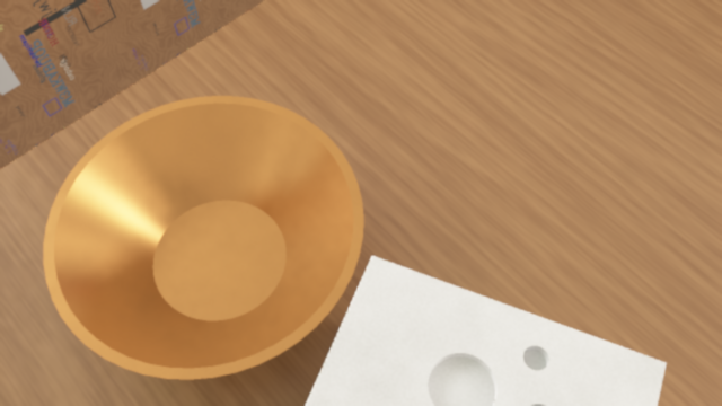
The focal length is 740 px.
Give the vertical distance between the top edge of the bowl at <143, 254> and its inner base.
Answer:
32 mm.
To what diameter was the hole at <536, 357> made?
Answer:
8 mm.
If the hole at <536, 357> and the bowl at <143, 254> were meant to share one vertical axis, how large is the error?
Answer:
133 mm.
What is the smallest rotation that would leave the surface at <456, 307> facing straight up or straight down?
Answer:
0 degrees.
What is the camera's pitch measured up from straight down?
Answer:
30 degrees.
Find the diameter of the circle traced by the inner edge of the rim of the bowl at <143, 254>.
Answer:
117 mm.
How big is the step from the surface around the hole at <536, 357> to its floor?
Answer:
5 mm.
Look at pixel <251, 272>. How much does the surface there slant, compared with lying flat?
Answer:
0 degrees.
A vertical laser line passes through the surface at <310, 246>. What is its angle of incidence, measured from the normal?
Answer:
47 degrees.
